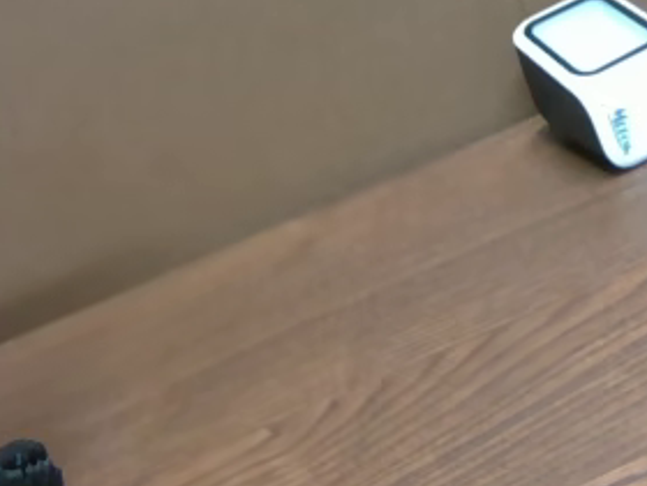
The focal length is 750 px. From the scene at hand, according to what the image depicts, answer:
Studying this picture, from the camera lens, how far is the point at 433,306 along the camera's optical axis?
17.38 inches

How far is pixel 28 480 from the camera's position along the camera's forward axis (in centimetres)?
9.8

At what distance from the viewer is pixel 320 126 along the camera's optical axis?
620mm

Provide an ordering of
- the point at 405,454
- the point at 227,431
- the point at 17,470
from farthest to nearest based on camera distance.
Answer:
the point at 227,431 > the point at 405,454 > the point at 17,470

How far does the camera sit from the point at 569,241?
435 mm

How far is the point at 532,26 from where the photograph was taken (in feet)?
1.68

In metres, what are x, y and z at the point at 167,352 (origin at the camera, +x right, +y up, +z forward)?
(-0.102, -0.074, 0.539)

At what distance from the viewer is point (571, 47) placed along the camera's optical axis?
19.02 inches

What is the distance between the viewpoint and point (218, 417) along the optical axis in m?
0.45

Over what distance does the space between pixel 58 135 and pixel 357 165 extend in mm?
232

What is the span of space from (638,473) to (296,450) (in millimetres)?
175

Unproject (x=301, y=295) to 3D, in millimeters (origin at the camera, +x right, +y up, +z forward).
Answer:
(-12, -35, 525)

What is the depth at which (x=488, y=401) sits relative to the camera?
14.03 inches

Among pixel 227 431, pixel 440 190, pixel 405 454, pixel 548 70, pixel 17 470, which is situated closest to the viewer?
pixel 17 470

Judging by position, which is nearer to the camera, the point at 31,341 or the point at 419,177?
the point at 419,177

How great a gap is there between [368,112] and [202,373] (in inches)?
9.82

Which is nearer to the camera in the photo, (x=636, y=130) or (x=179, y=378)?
(x=636, y=130)

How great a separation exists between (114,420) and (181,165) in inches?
8.74

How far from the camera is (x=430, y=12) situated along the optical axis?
1.895ft

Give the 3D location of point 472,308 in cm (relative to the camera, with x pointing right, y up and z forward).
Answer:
(8.6, -3.8, 42.4)

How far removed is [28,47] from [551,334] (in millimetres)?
440

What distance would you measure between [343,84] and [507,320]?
278 mm
